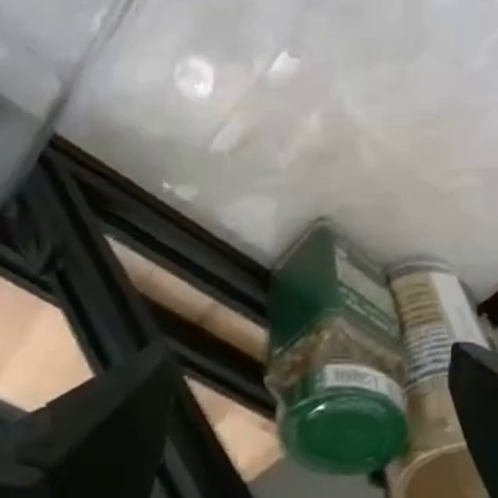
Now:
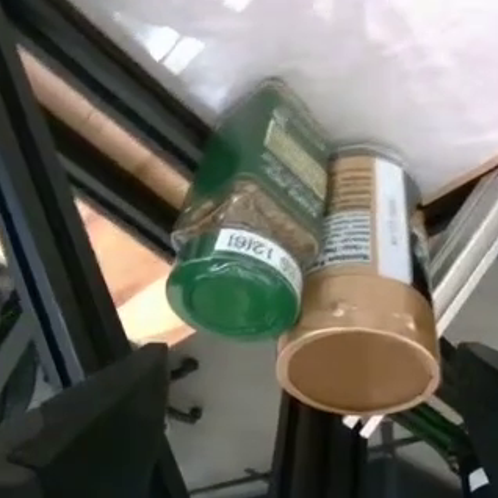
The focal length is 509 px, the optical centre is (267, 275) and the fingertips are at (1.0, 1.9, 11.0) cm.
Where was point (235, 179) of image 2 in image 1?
[322, 316]
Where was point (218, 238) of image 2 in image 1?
[323, 376]
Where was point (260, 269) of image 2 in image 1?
[370, 398]
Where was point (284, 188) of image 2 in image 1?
[365, 316]
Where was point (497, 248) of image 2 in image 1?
out of view
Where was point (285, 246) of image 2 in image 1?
[384, 371]
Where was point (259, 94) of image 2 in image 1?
[313, 234]
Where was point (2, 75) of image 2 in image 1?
[95, 257]
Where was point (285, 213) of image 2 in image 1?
[373, 340]
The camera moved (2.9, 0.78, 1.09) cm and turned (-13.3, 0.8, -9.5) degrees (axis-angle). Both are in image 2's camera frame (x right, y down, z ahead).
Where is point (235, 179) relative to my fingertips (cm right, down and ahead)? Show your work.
Match in image 1: (322, 316)
Lens distortion: small
Without the rotation = (322, 316) rotated by (13.3, -0.8, 9.5) degrees = (317, 206)
Parallax in x = 317 - 235 = 82 px
Pixels from centre = 317 - 267 = 50 px
Depth = (focal length * move right - pixels from centre * move ahead) / parallax = (509 * 2.9 - 50 * 1.09) / 82 = (1476.1 - 54.5) / 82 = 1421.6 / 82 = 17.3 cm
Right of the camera = (x - centre x) * depth / focal length = (235 - 267) * 17.3 / 509 = -1.1 cm
Down from the camera = (y - centre y) * depth / focal length = (179 - 275) * 17.3 / 509 = -3.3 cm
From the fingertips = (right, down, depth) - fingertips = (-1.1, -3.3, 17.3) - (1.0, 1.9, 11.0) = (-2.1, -5.2, 6.3) cm
Would closing now pinch that exact spot? no
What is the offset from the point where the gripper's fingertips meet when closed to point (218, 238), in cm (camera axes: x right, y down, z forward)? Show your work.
Match in image 1: (323, 376)
Lens distortion: small
Without the rotation = (323, 376) rotated by (13.3, -0.8, 9.5) degrees = (307, 264)
Parallax in x = 307 - 218 = 89 px
Pixels from centre = 307 - 267 = 40 px
Depth = (focal length * move right - pixels from centre * move ahead) / parallax = (509 * 2.9 - 40 * 1.09) / 89 = (1476.1 - 43.6) / 89 = 1432.5 / 89 = 16.1 cm
Right of the camera = (x - centre x) * depth / focal length = (218 - 267) * 16.1 / 509 = -1.5 cm
Down from the camera = (y - centre y) * depth / focal length = (238 - 275) * 16.1 / 509 = -1.2 cm
From the fingertips = (right, down, depth) - fingertips = (-1.5, -1.2, 16.1) - (1.0, 1.9, 11.0) = (-2.5, -3.1, 5.1) cm
Would closing now pinch that exact spot? no
